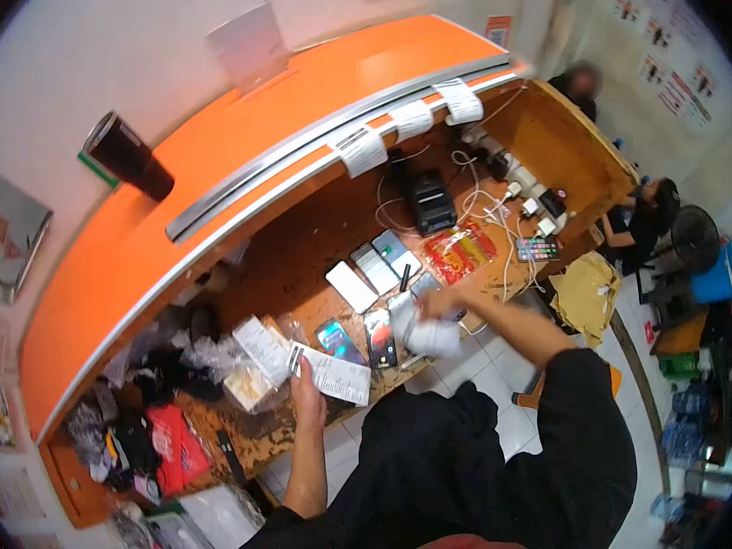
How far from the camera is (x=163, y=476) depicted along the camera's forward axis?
60.6cm

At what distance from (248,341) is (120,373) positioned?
44.5cm

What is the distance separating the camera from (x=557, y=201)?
2.348 feet

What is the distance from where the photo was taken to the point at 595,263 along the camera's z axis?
1015mm

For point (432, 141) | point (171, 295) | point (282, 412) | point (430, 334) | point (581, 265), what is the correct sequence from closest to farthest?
point (171, 295) → point (430, 334) → point (282, 412) → point (432, 141) → point (581, 265)

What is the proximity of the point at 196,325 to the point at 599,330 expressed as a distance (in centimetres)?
164.2

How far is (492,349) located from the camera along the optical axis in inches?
56.62

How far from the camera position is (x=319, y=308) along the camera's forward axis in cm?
79.1

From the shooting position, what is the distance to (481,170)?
86.0cm

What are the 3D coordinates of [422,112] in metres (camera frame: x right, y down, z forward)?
(0.107, -0.303, 0.455)

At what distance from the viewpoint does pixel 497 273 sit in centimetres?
77.6

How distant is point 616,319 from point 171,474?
2.585m

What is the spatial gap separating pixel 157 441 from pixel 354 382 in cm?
83.0

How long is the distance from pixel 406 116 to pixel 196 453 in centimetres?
110.5

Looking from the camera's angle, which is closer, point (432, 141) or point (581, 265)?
point (432, 141)

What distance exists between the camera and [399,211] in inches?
33.60

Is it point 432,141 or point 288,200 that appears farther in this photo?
point 432,141

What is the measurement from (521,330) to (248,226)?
0.493 m

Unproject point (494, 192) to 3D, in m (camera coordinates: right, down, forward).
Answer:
(0.432, -0.277, 0.847)

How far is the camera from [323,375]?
0.510 metres

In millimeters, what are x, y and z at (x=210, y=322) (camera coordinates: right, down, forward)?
(-496, 151, 792)

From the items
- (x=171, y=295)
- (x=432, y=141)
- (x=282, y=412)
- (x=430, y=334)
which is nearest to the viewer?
(x=171, y=295)
